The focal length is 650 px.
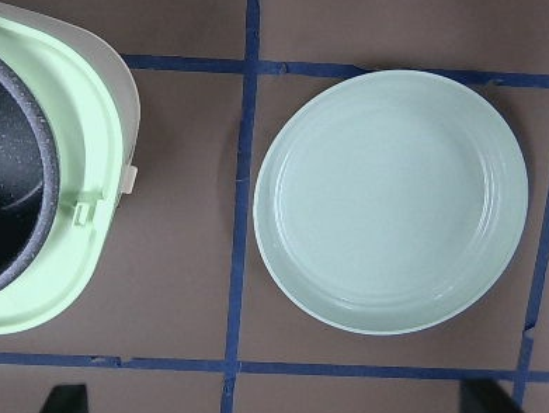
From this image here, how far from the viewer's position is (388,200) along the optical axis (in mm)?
496

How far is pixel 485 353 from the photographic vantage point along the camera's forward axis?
0.55 meters

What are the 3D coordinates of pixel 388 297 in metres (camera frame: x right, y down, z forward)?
(0.088, 0.070, 0.518)

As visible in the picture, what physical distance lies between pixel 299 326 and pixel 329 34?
23.0 cm

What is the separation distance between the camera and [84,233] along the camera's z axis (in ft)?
1.03

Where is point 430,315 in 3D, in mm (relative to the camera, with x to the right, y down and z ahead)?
(119, 83, 518)

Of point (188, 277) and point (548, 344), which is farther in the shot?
point (548, 344)

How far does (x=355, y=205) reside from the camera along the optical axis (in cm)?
49.5

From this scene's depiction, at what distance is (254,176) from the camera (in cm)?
48.9

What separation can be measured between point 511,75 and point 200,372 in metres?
0.33

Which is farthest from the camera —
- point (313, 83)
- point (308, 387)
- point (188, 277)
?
point (308, 387)

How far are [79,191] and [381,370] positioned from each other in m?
0.33

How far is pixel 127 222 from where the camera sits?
1.610 feet

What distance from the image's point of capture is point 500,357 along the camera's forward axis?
0.55 m

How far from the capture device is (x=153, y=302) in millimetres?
512

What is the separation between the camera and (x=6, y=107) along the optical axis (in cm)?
39.4

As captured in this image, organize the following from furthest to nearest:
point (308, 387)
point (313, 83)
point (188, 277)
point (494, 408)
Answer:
point (308, 387) → point (188, 277) → point (313, 83) → point (494, 408)

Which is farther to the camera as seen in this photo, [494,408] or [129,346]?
[129,346]

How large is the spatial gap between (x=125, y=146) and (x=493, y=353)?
370 millimetres

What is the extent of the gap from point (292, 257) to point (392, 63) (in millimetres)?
161

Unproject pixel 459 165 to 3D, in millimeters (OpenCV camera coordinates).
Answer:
(137, -31, 493)

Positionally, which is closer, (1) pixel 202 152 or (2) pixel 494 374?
(1) pixel 202 152

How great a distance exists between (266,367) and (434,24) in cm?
29.6
